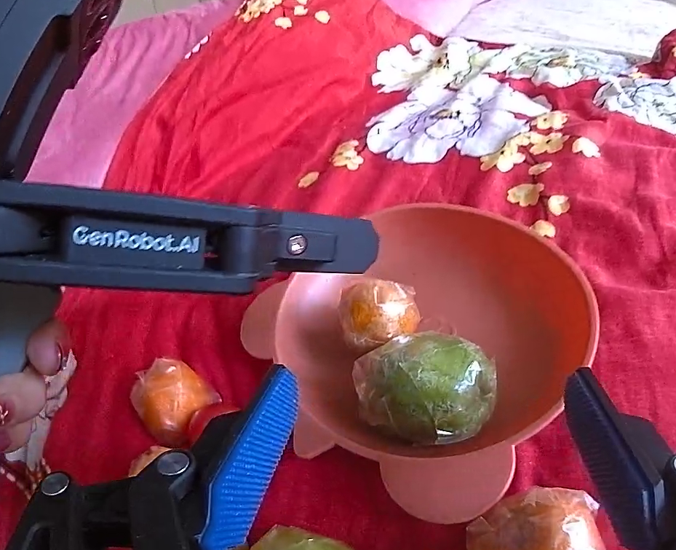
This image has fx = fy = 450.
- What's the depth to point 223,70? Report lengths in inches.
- Around 15.5 in
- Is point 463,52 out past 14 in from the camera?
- Yes
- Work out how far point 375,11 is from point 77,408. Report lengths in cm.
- Around 50.2 cm
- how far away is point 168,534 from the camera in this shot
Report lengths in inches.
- Around 2.4 in
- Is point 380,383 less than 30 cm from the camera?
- Yes
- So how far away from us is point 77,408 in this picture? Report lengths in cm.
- Around 23.0 cm
